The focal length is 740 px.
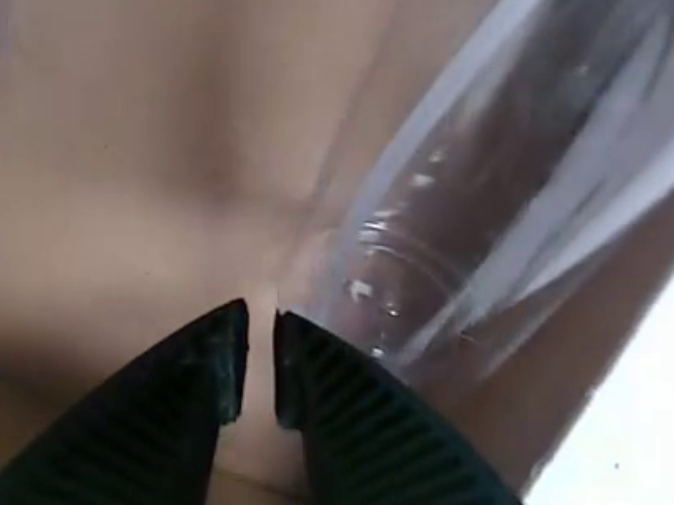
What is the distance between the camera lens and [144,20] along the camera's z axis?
14.3 centimetres

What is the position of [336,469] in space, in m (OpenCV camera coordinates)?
(0.000, 0.029, 0.100)

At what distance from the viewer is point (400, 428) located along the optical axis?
0.346ft

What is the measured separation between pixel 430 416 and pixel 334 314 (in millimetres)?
52

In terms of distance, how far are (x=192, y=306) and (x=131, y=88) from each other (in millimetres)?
47

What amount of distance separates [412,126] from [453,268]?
3.0 centimetres

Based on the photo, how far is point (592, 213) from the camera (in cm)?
15.0

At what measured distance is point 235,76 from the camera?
0.146 metres

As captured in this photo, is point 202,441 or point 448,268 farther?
point 448,268

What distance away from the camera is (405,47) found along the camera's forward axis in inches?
5.65

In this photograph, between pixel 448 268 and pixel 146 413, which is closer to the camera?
pixel 146 413

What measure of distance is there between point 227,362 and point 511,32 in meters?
0.081

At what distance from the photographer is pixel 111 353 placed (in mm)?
160

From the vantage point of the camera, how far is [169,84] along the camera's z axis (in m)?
0.146

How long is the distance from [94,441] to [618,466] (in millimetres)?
122

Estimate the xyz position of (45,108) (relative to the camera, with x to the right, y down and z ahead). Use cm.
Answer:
(-5.8, -2.9, 14.7)

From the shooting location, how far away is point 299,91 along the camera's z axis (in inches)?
5.76

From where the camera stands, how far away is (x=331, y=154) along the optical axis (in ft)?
0.490

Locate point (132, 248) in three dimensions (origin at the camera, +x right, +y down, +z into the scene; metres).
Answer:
(-0.043, -0.001, 0.154)

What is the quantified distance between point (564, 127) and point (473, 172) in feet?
0.062
